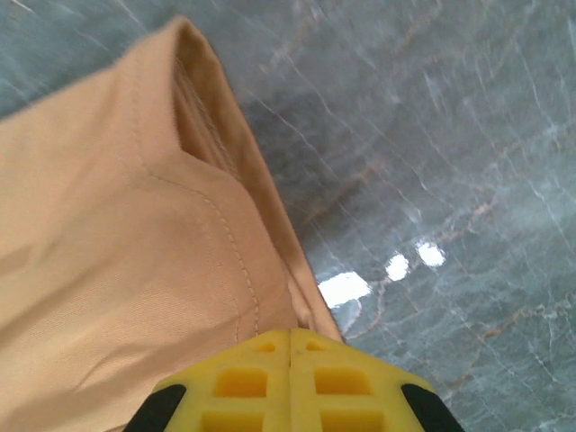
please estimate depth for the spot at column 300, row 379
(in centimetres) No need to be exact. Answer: 6 centimetres
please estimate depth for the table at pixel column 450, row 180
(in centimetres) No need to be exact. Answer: 12 centimetres
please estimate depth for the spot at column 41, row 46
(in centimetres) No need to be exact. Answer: 11 centimetres
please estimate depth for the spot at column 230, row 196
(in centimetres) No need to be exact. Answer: 12 centimetres
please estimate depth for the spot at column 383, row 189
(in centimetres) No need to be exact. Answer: 12 centimetres
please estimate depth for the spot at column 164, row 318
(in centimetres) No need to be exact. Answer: 13 centimetres
